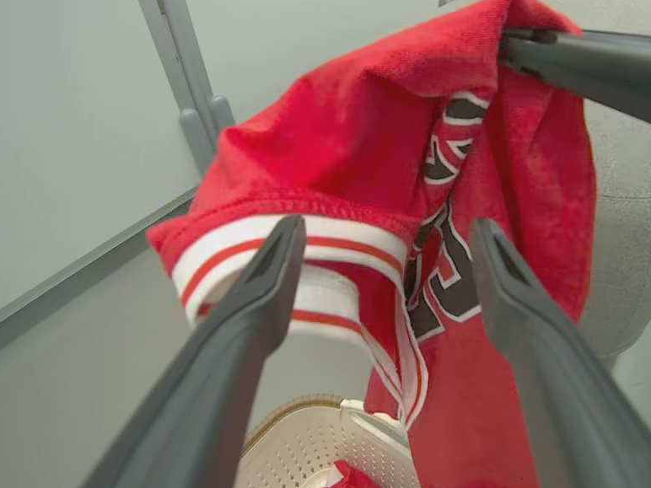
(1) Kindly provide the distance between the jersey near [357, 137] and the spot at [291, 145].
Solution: Around 1.0 inches
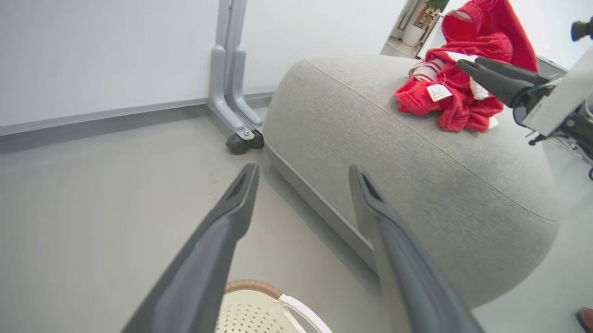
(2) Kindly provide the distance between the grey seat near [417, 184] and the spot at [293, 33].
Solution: Around 25.7 inches
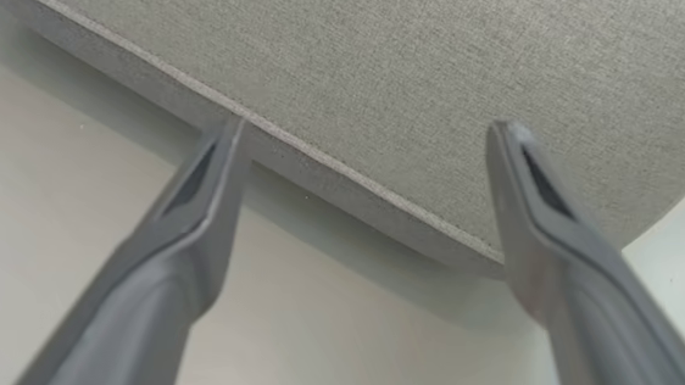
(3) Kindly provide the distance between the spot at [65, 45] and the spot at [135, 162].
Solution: Around 4.2 inches
